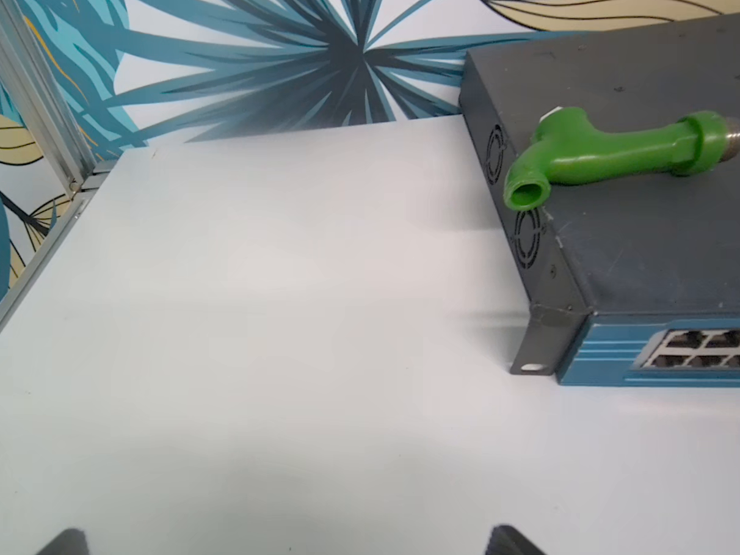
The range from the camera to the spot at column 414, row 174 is 0.347 m.
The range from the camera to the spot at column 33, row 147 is 0.372 m.
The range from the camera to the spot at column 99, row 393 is 0.205 m.
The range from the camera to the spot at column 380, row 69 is 0.403 m.
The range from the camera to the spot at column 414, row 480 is 0.182 m.
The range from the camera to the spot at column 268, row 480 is 0.178 m.
